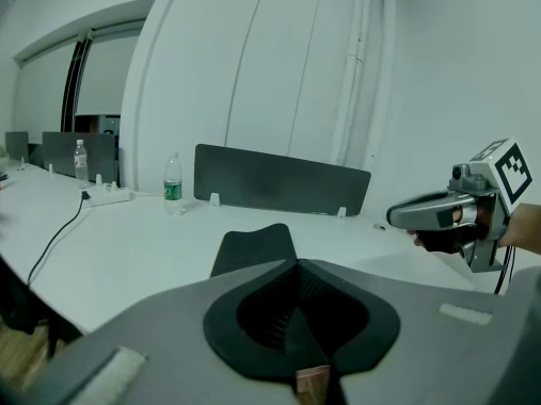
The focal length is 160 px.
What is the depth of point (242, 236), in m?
0.481
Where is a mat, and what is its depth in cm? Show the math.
Position in the image: (253, 244)
Opposite edges: (216, 255), (290, 238)
Size in the image = √((290 - 216)² + (255 - 238)²) = 76 px
True size ≈ 21.0 cm
Distance from the camera = focal length × true size / size in the image = 160 × 21.0 / 76 = 44.2 cm
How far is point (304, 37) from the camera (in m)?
0.625
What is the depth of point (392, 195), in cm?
84.1
